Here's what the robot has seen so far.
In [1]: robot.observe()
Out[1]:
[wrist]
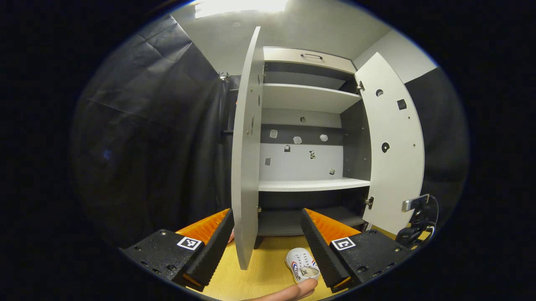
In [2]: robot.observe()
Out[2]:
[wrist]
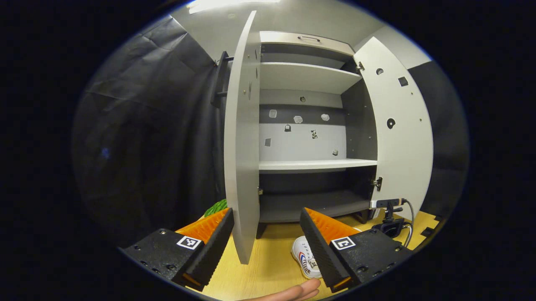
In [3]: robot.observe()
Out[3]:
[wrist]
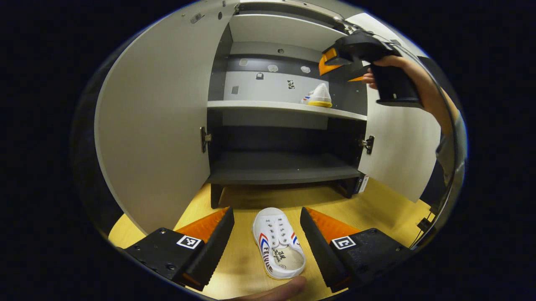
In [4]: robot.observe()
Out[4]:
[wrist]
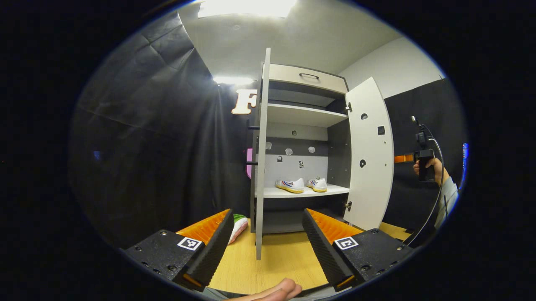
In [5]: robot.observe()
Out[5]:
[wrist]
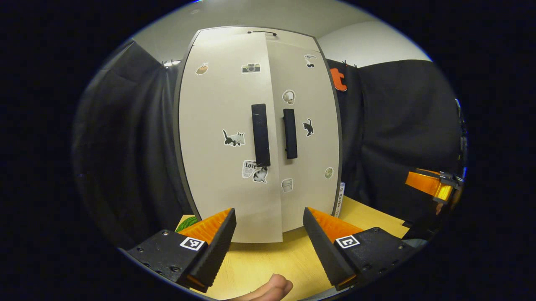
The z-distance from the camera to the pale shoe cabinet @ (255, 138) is 0.252 m.
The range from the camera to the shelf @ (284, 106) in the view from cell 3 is 0.277 m.
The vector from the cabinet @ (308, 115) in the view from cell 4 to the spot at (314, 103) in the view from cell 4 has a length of 0.231 m.
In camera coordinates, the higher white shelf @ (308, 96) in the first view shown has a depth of 0.556 m.
